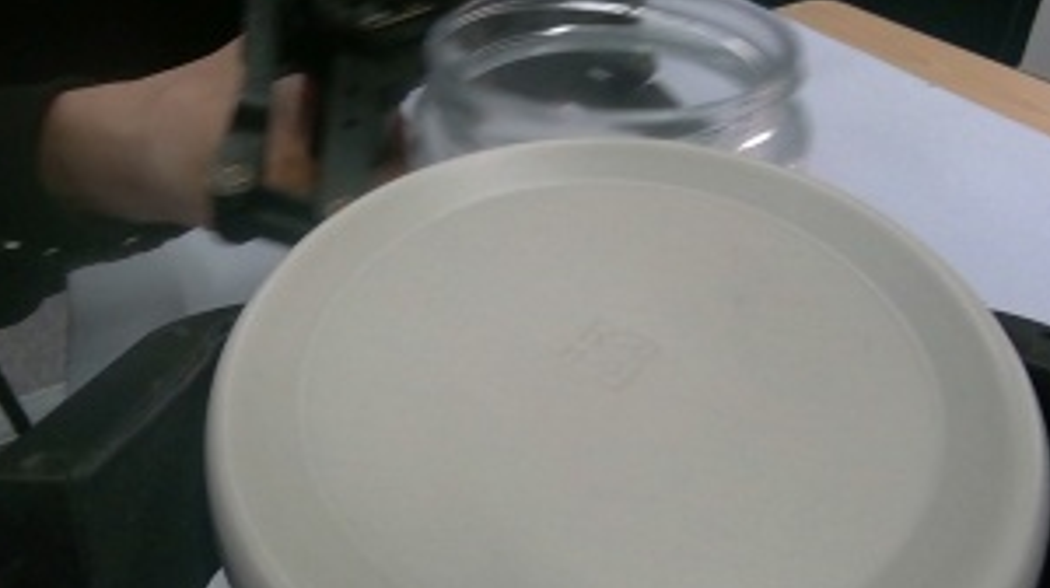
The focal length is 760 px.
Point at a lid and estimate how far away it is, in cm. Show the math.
Pixel: (628, 418)
Edge pixels: (208, 428), (1041, 428)
Apparent size = 1041 − 208 = 833 px
True size ≈ 7.5 cm
Depth = focal length × true size / apparent size = 760 × 7.5 / 833 = 6.8 cm
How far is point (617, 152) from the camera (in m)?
0.097
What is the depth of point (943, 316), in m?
0.078
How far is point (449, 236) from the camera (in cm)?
8.7
